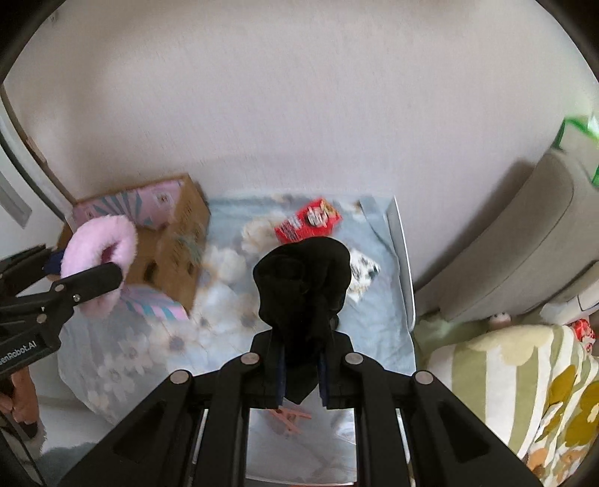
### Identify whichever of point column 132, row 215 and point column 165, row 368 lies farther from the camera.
point column 132, row 215

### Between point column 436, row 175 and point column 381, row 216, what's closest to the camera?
point column 436, row 175

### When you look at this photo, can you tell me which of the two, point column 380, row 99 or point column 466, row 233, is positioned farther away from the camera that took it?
point column 466, row 233

